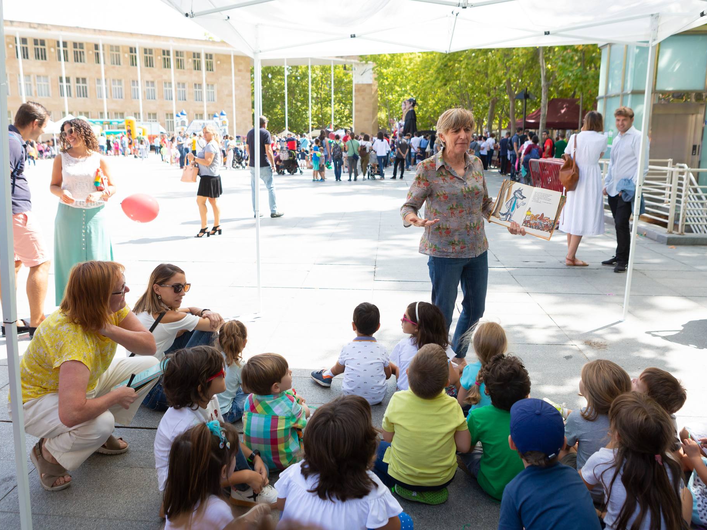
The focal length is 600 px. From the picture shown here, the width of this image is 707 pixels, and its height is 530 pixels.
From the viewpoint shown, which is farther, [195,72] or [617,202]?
[195,72]

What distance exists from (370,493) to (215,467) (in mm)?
620

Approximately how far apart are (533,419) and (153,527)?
1.85 meters

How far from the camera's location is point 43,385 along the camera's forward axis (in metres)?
3.09

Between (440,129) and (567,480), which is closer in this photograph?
(567,480)

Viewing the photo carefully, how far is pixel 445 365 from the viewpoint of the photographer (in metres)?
3.03

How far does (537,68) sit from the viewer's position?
104 ft

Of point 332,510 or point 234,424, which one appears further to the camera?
point 234,424

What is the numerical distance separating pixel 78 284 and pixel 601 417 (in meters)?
2.71

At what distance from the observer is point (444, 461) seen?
3033mm

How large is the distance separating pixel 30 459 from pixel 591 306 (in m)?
5.56

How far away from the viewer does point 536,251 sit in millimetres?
9709

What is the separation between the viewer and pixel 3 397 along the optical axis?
13.6ft

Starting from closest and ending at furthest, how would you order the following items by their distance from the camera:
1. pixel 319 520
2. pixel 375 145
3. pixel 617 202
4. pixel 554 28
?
pixel 319 520, pixel 554 28, pixel 617 202, pixel 375 145

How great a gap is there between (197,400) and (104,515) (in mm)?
725

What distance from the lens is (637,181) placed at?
224 inches

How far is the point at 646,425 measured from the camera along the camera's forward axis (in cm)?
231

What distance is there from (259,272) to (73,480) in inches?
119

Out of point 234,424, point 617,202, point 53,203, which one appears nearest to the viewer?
point 234,424

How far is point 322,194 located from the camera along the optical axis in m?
18.4

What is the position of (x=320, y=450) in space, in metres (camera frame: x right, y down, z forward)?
(-0.13, 0.71, 2.27)

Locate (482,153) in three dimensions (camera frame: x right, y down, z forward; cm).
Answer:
(614, -534, 2873)

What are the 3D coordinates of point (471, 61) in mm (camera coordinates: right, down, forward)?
(6021, -10422, 30758)
